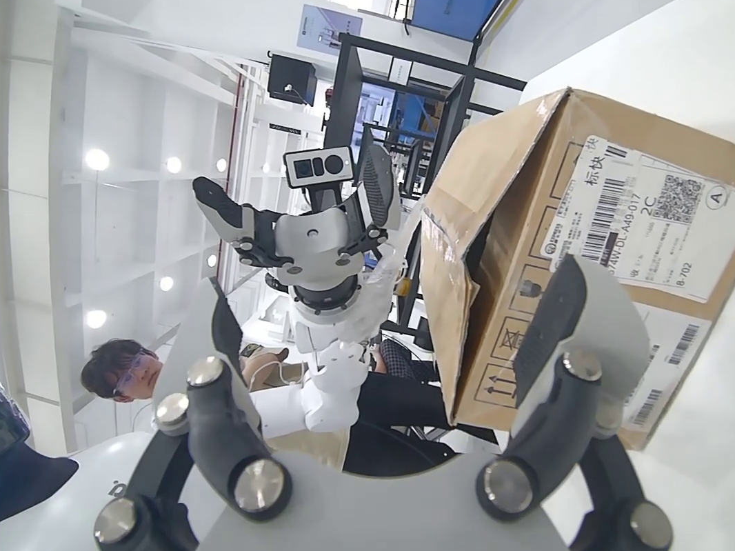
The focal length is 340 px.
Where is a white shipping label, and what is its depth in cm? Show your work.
Position in the image: (665, 227)
Opposite edges: (628, 283), (672, 165)
Size in the image = sqrt((672 - 628)^2 + (283 - 165)^2) = 126 px
True size ≈ 7.9 cm
Depth = focal length * true size / size in the image = 340 * 7.9 / 126 = 21.3 cm
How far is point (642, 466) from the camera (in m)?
0.255
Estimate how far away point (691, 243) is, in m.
0.209
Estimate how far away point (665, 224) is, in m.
0.206
